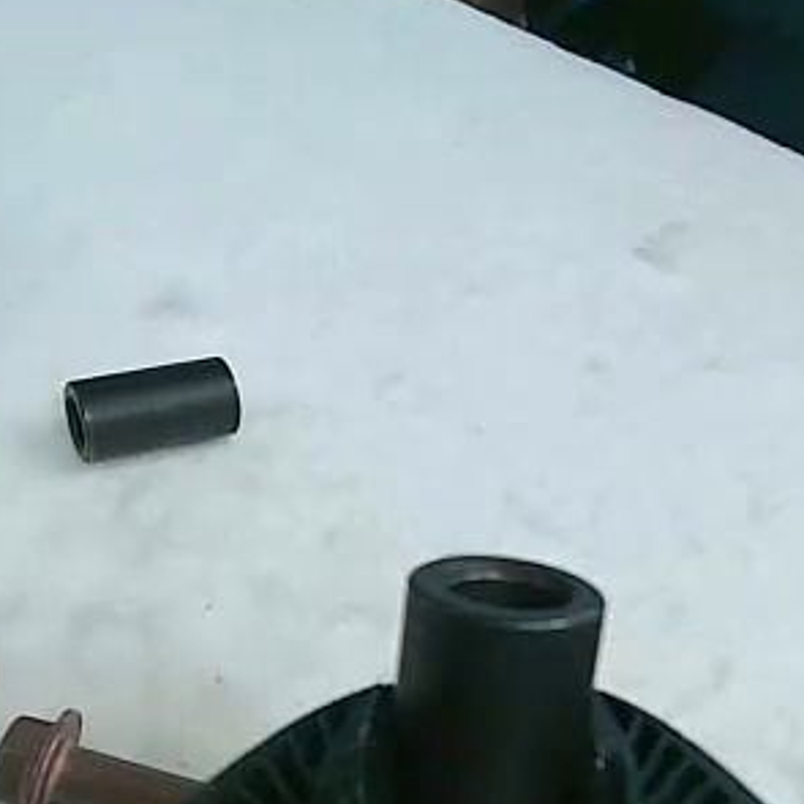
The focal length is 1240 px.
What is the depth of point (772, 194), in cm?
40.7
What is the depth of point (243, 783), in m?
0.114
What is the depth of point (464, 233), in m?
0.357
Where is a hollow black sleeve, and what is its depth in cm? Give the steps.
Pixel: (491, 753)
Endpoints: (378, 737), (580, 784)
Span in pixels = sqrt((580 - 378)^2 + (784 - 737)^2) = 207 px
Actual span: about 2.1 cm
Depth = focal length * actual span / span in pixels = 1240 * 2.1 / 207 = 12.6 cm
